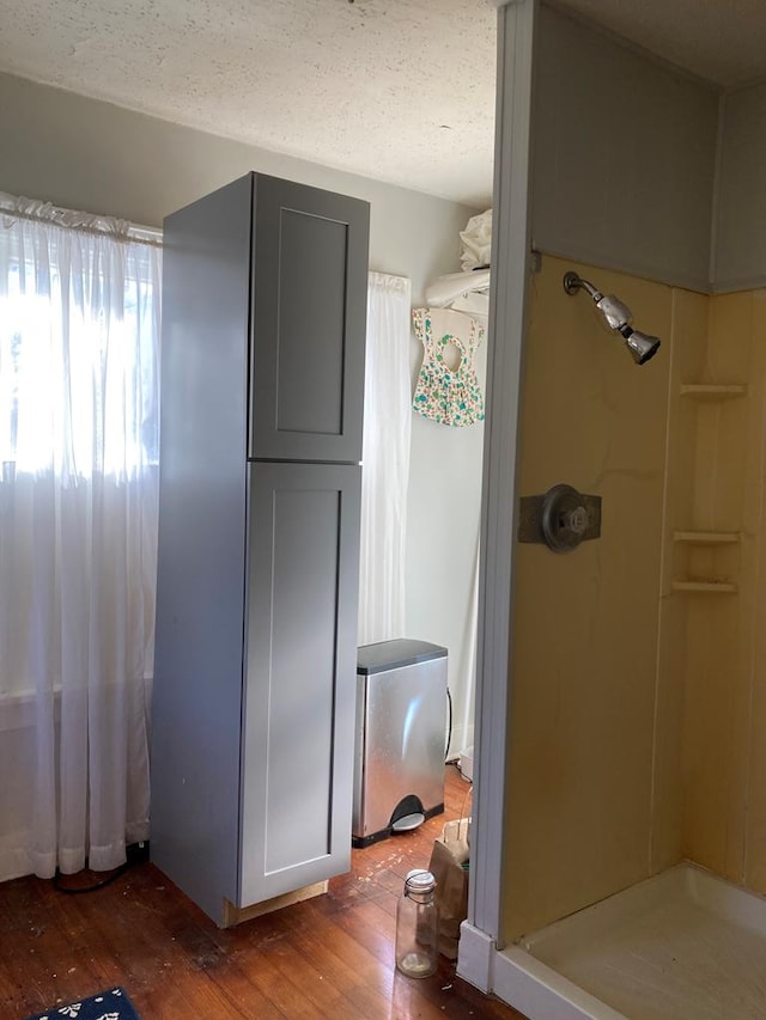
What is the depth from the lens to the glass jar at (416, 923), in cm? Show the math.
Opposite edges: (419, 869), (414, 978)
Actual size across the view ≈ 29.1 cm
Size in the image = sqrt((419 - 414)^2 + (978 - 869)^2) = 109 px
Focal length ≈ 850 px
Depth = focal length * actual size / size in the image = 850 * 29.1 / 109 = 226.9 cm
